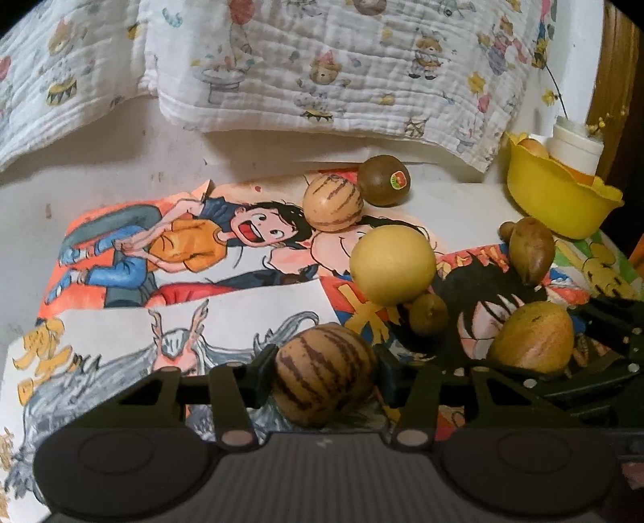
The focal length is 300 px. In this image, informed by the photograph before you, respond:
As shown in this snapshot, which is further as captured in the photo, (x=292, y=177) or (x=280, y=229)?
(x=292, y=177)

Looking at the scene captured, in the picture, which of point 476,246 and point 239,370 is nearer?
point 239,370

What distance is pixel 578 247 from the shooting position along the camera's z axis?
32.3 cm

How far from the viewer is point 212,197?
292mm

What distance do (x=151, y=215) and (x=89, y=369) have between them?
0.572 ft

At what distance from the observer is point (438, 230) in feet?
0.979

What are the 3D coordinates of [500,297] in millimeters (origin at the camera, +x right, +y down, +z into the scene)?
(152, 16, 226)

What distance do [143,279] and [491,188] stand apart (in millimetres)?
483

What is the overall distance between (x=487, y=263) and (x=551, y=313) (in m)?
0.119

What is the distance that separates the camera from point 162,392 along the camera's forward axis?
0.251ft

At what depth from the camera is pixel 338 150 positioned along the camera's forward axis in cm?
30.4

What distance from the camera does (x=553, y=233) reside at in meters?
0.337

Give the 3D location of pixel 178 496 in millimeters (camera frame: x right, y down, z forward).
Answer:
(-25, 38, 36)

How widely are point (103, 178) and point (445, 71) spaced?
39.0 cm

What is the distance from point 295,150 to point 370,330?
0.200m

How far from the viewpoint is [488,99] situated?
11.23 inches

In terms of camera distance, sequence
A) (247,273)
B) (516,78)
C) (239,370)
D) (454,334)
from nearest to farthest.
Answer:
1. (239,370)
2. (454,334)
3. (247,273)
4. (516,78)

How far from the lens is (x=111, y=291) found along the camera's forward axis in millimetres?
184

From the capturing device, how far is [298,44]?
19.5cm

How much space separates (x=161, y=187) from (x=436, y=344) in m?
0.297

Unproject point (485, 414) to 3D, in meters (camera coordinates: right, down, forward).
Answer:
(0.041, 0.035, 0.063)

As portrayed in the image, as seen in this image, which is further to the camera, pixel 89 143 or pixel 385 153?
pixel 385 153

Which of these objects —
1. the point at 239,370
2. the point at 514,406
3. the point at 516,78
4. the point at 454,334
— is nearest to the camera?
the point at 514,406
